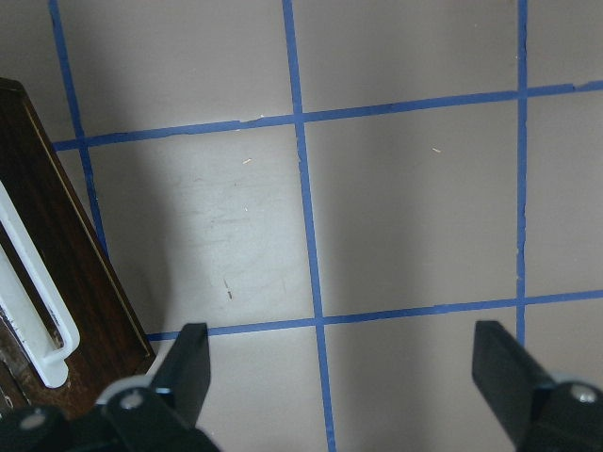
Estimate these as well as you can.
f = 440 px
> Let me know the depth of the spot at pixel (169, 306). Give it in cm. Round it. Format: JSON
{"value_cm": 52}
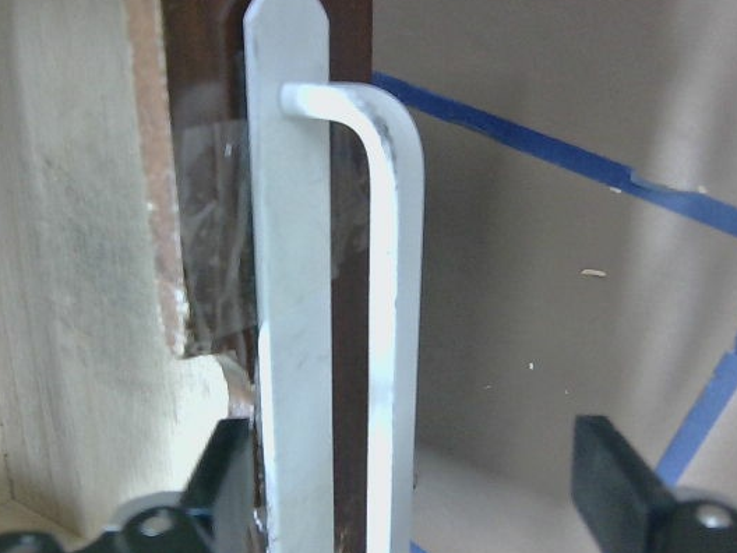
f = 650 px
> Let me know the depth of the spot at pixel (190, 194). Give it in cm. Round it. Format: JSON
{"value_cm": 13}
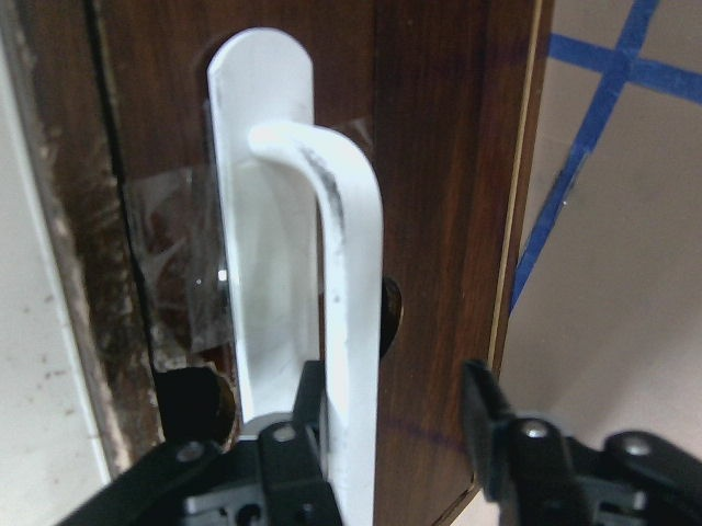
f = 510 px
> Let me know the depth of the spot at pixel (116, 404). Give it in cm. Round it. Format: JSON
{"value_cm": 12}
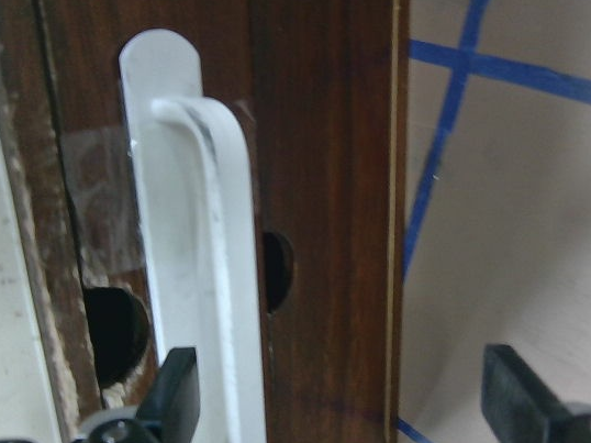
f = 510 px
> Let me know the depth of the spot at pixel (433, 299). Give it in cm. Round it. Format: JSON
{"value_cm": 31}
